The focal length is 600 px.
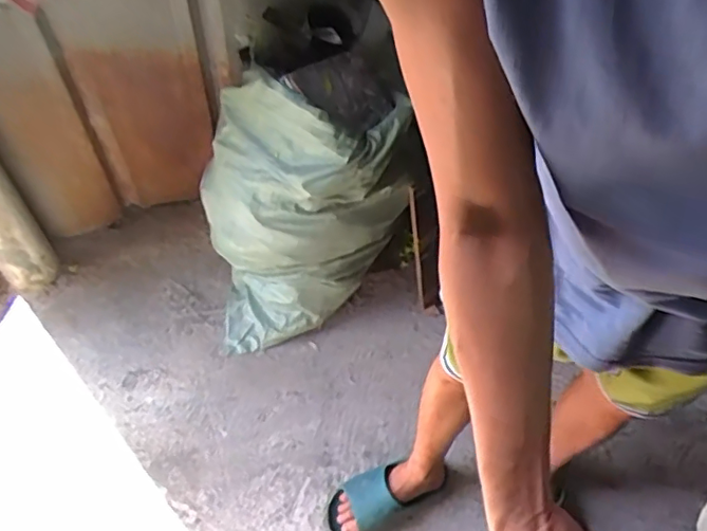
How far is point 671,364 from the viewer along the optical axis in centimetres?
58.2

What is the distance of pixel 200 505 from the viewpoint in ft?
3.89

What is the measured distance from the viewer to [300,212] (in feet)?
3.71

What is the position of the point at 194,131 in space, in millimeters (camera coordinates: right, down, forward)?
(-377, -318, 1425)

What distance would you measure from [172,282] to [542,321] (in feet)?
3.86

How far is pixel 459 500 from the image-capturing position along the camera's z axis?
124.6cm

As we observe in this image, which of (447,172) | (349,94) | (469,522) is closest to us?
(447,172)

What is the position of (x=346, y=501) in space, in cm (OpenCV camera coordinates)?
(-1.5, 47.0, 119.3)

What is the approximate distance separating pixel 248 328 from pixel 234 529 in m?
0.44

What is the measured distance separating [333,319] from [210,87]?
1.962 ft

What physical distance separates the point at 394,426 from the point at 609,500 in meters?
0.47

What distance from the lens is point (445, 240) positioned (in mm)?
414

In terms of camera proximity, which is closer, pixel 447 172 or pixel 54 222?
pixel 447 172

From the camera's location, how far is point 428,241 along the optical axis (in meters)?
1.32

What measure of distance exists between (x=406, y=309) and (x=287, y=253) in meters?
0.42

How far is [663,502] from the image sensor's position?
1.25 metres

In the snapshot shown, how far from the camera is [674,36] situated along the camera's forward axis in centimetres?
24.7

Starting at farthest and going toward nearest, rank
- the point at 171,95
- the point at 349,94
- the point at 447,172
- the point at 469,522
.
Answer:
the point at 171,95, the point at 469,522, the point at 349,94, the point at 447,172

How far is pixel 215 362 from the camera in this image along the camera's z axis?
1376 mm

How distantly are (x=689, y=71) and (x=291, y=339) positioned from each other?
1214mm

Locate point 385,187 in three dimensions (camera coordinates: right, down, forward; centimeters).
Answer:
(6.1, -14.8, 114.5)

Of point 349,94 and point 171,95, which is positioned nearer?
point 349,94
